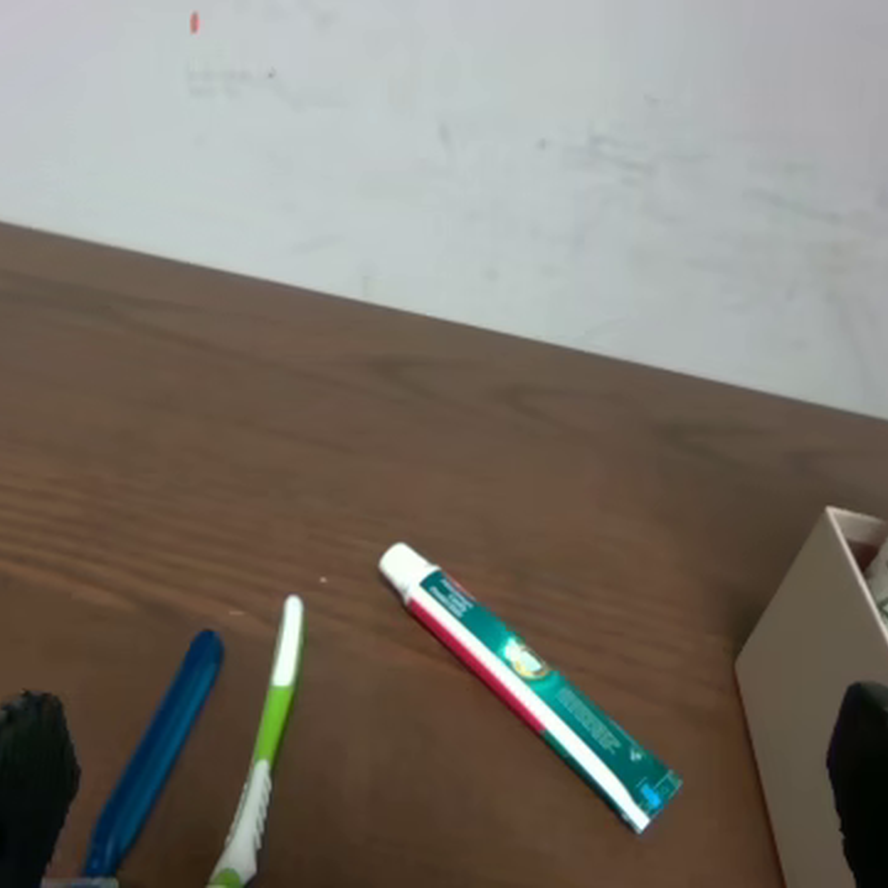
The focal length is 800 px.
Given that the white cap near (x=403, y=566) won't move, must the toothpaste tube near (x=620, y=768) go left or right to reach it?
left

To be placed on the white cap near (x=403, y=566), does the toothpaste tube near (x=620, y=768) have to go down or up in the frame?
up

